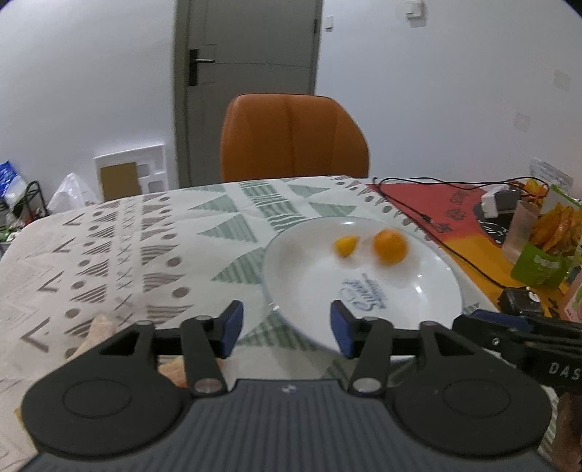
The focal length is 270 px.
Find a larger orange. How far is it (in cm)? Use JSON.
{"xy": [391, 246], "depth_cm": 29.5}
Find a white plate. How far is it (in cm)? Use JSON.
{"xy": [306, 276], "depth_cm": 28.5}
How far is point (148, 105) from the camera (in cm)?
125.0
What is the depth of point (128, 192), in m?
1.41
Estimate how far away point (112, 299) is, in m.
0.23
